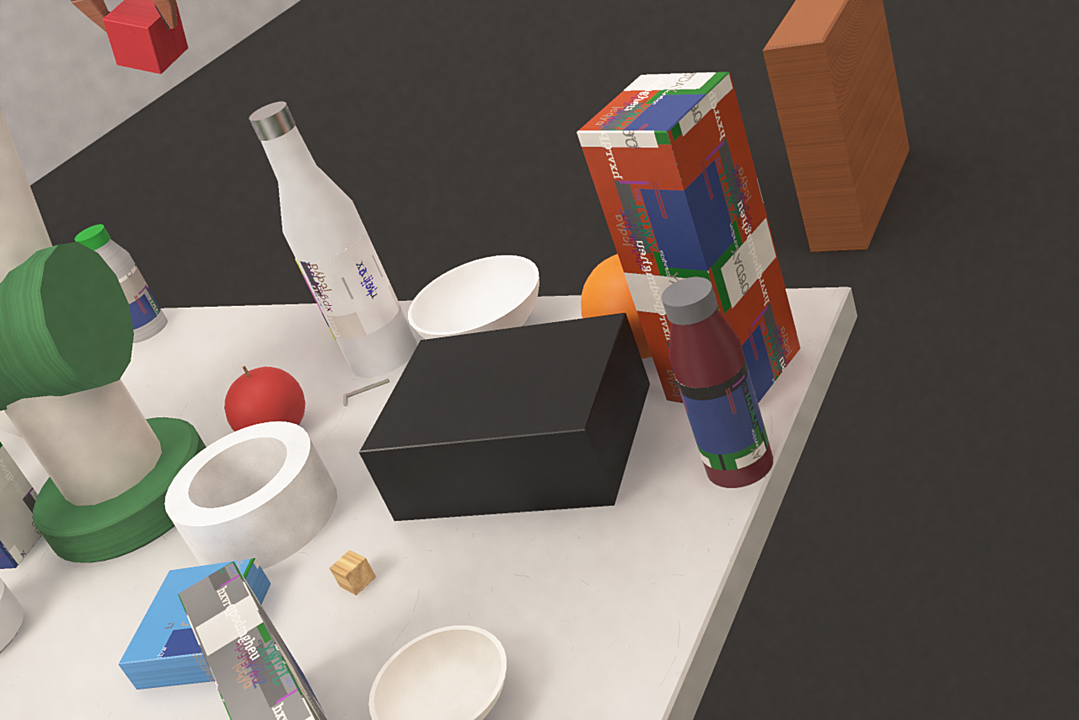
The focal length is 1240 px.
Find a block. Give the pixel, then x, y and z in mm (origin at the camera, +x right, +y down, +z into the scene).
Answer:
(352, 572), at (-120, 137, 799)

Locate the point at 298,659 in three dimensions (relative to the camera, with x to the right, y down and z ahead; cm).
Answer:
(-15.0, 18.7, 77.3)

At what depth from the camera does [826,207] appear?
2.192 m

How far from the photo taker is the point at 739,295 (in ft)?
2.619

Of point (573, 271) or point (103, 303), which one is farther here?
point (573, 271)

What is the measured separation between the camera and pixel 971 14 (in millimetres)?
2892

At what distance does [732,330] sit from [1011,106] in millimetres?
1988

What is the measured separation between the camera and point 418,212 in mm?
2993

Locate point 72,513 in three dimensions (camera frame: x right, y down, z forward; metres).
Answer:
(-0.352, 0.116, 0.937)

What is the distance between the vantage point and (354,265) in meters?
0.978

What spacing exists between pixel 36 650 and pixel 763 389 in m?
0.536

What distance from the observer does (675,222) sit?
0.757 m

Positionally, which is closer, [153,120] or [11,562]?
[11,562]

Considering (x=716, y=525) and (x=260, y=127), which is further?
(x=260, y=127)

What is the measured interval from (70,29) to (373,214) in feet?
6.312

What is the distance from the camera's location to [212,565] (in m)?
0.839

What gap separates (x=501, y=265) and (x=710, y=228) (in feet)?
1.041

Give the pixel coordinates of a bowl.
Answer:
[477,298]

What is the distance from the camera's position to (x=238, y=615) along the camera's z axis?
0.667 metres
